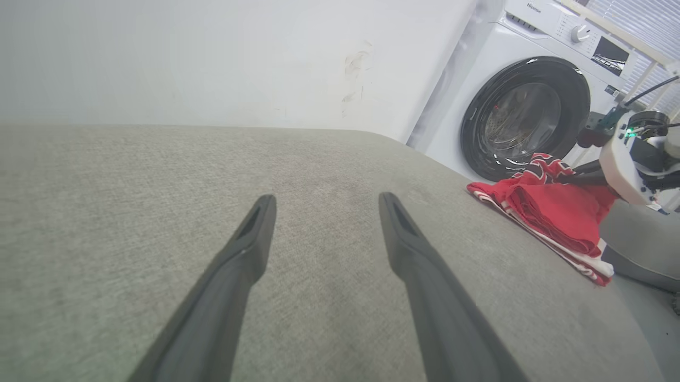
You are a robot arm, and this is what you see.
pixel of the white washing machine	<532, 106>
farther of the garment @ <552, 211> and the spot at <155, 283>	The garment @ <552, 211>.
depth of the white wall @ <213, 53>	433 millimeters.
